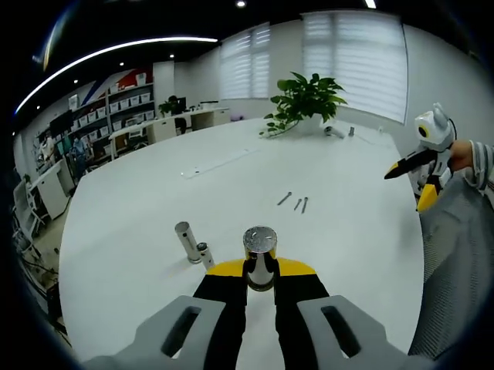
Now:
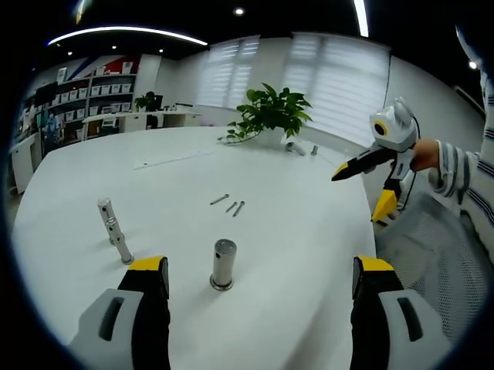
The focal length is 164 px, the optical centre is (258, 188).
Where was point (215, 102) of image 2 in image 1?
[240, 93]
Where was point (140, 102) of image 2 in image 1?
[165, 108]
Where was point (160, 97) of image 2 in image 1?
[184, 99]
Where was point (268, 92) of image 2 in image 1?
[300, 81]
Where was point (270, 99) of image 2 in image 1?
[302, 86]
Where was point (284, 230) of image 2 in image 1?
[347, 221]
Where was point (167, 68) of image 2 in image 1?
[182, 71]
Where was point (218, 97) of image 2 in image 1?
[241, 89]
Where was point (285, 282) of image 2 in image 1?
[356, 269]
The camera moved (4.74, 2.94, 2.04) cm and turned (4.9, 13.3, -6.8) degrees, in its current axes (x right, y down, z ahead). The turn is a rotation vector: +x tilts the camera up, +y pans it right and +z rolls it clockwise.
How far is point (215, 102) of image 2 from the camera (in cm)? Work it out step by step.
In image 1: (240, 93)
Lens distortion: too large to triangulate
Depth ≈ 320.2 cm
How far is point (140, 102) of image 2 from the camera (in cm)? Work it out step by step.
In image 1: (165, 108)
Lens distortion: too large to triangulate
Depth ≈ 213.2 cm
